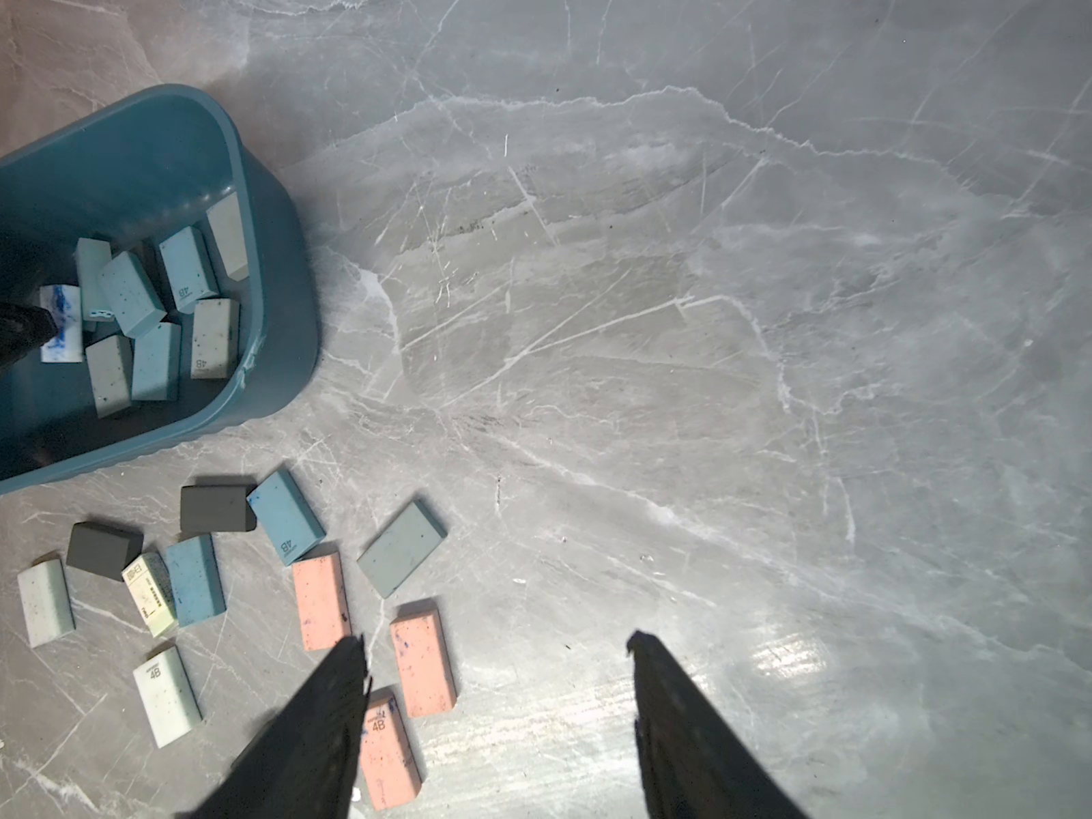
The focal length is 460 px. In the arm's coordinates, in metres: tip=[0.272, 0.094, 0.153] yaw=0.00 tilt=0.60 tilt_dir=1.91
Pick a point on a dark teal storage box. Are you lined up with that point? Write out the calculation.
Dark teal storage box: at (128, 175)
Where the gripper would land if lowered vertically: (564, 536)
Gap right in the picture ≈ -0.247 m
Gap up in the picture ≈ 0.189 m
Picture right, in the arm's axes = (cos(yaw), sin(yaw)) = (cos(0.00), sin(0.00)) = (1.000, 0.000)
Picture up, in the arm's axes = (-sin(yaw), cos(yaw)) = (0.000, 1.000)
Move = gap right × picture right + gap up × picture up = -0.247 × (1.000, 0.000) + 0.189 × (0.000, 1.000) = (-0.247, 0.189) m
New position = tip + move = (0.272, 0.094) + (-0.247, 0.189) = (0.025, 0.283) m
Distance to move = √((-0.247)² + 0.189²) = 0.311 m
Lined up (within 0.02 m)? 0.311 ≥ 0.02, so no
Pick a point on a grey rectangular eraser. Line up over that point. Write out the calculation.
Grey rectangular eraser: at (411, 538)
Where the gripper would land if lowered vertically: (564, 536)
Gap right in the picture ≈ -0.078 m
Gap up in the picture ≈ -0.002 m
Picture right, in the arm's axes = (cos(yaw), sin(yaw)) = (cos(0.00), sin(0.00)) = (1.000, 0.000)
Picture up, in the arm's axes = (-sin(yaw), cos(yaw)) = (0.000, 1.000)
Move = gap right × picture right + gap up × picture up = -0.078 × (1.000, 0.000) + (-0.002) × (0.000, 1.000) = (-0.078, -0.002) m
New position = tip + move = (0.272, 0.094) + (-0.078, -0.002) = (0.194, 0.092) m
Distance to move = √((-0.078)² + (-0.002)²) = 0.078 m
Already lined up (within 0.02 m)? 0.078 ≥ 0.02, so no
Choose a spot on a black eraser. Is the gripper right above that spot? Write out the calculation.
Black eraser: at (101, 547)
Where the gripper would land if lowered vertically: (564, 536)
Gap right in the picture ≈ -0.280 m
Gap up in the picture ≈ -0.016 m
Picture right, in the arm's axes = (cos(yaw), sin(yaw)) = (cos(0.00), sin(0.00)) = (1.000, 0.000)
Picture up, in the arm's axes = (-sin(yaw), cos(yaw)) = (0.000, 1.000)
Move = gap right × picture right + gap up × picture up = -0.280 × (1.000, 0.000) + (-0.016) × (0.000, 1.000) = (-0.280, -0.016) m
New position = tip + move = (0.272, 0.094) + (-0.280, -0.016) = (-0.008, 0.078) m
Distance to move = √((-0.280)² + (-0.016)²) = 0.280 m
Lined up (within 0.02 m)? 0.280 ≥ 0.02, so no
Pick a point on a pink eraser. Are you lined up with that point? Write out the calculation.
Pink eraser: at (415, 633)
Where the gripper would land if lowered vertically: (564, 536)
Gap right in the picture ≈ -0.075 m
Gap up in the picture ≈ -0.046 m
Picture right, in the arm's axes = (cos(yaw), sin(yaw)) = (cos(0.00), sin(0.00)) = (1.000, 0.000)
Picture up, in the arm's axes = (-sin(yaw), cos(yaw)) = (0.000, 1.000)
Move = gap right × picture right + gap up × picture up = -0.075 × (1.000, 0.000) + (-0.046) × (0.000, 1.000) = (-0.075, -0.046) m
New position = tip + move = (0.272, 0.094) + (-0.075, -0.046) = (0.197, 0.048) m
Distance to move = √((-0.075)² + (-0.046)²) = 0.088 m
Lined up (within 0.02 m)? 0.088 ≥ 0.02, so no
